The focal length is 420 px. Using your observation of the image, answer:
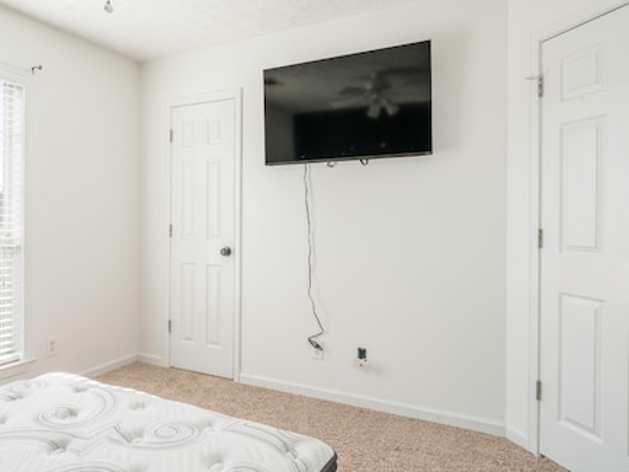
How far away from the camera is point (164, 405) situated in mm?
1395

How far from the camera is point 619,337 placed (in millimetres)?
1868

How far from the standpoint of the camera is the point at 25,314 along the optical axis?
2.71 meters

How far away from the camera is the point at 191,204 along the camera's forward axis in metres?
3.31

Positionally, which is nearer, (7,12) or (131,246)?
(7,12)

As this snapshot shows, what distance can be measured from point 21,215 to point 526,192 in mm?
3086

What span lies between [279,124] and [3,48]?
5.88ft

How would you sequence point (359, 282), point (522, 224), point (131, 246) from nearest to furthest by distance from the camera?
point (522, 224), point (359, 282), point (131, 246)

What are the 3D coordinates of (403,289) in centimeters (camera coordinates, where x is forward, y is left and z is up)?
(265, -55, -33)

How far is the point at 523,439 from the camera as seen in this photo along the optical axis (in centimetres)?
230

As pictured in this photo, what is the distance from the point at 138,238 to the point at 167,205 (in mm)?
430

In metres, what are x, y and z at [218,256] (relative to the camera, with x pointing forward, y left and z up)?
(3.21, 0.75, -0.15)

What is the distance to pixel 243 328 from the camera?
314 centimetres

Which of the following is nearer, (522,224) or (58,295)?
(522,224)

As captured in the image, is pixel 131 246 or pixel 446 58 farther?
pixel 131 246

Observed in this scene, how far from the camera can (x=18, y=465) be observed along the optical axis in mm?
1020

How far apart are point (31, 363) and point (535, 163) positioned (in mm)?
3315

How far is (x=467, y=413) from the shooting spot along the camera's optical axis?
251 centimetres

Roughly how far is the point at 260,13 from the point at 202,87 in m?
0.82

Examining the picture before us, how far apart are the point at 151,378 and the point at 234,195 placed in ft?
5.03

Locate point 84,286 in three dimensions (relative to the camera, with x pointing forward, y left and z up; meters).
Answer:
(3.09, 1.73, -0.38)

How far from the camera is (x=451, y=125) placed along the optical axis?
8.19ft

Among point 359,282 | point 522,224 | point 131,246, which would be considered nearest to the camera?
point 522,224
